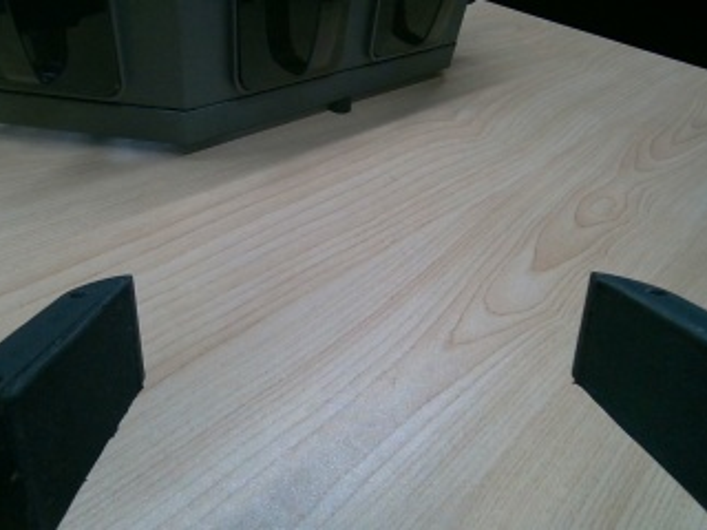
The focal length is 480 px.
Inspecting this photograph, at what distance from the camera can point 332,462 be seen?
5.95 inches

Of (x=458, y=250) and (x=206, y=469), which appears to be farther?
(x=458, y=250)

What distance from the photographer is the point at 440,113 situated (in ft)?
1.201

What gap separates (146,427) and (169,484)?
0.069 feet

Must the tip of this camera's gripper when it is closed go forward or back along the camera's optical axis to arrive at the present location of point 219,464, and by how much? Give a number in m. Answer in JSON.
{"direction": "forward", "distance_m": 0.031}

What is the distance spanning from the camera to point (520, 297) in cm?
22.4

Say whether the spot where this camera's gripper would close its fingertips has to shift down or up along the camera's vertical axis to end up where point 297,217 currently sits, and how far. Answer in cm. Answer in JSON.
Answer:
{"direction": "up", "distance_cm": 3.1}

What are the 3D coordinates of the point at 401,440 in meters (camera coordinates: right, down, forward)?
(0.015, 0.058, 0.161)

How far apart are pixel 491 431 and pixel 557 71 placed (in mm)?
420

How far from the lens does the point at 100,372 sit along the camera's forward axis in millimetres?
76

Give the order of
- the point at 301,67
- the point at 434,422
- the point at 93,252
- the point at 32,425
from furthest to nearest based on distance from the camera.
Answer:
the point at 301,67 → the point at 93,252 → the point at 434,422 → the point at 32,425

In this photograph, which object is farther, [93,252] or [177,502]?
[93,252]

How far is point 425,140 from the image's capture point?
0.329 meters

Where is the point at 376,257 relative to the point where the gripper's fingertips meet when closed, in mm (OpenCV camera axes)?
(11, -10, 117)

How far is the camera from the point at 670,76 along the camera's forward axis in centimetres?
51.0

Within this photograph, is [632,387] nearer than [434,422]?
Yes

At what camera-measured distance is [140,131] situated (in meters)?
0.252

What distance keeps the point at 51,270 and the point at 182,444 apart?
0.101 m

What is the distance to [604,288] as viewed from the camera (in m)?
0.096

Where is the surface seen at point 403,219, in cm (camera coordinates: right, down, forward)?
(2.5, -2.4, 25.6)

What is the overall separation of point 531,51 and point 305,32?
1.093ft

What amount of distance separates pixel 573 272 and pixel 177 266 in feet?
0.617

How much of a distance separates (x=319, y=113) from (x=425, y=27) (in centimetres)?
10.1

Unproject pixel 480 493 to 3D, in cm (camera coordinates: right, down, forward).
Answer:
(3.9, 7.1, 15.3)

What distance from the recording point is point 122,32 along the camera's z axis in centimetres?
21.7

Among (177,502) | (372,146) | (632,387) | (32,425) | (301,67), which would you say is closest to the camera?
(32,425)

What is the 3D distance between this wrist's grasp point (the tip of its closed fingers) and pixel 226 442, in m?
0.074
